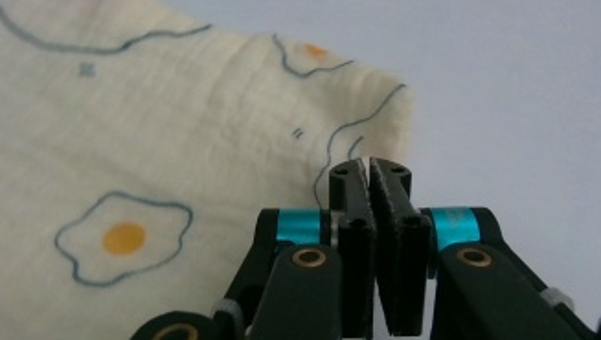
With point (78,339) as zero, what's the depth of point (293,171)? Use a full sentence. The difference in camera distance, point (293,171) minus point (78,339), is 2.7 cm.
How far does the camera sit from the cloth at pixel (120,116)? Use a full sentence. The distance between the lens and the cloth at pixel (120,116) is 12.5 cm.
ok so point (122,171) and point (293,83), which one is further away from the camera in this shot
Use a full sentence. From the camera's viewpoint, the farther of point (122,171) and point (293,83) is point (293,83).
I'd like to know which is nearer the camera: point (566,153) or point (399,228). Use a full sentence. In the depth comparison of point (566,153) and point (399,228), the closer one is point (399,228).
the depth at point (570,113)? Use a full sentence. Seen from the camera, point (570,113) lies at a depth of 14.9 cm.
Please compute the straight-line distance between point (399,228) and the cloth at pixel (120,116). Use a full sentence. The straight-line distance between point (399,228) and the cloth at pixel (120,116) is 9.4 cm.
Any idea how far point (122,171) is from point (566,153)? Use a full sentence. The actual distance between point (122,171) and point (566,153) is close to 15.0 cm.
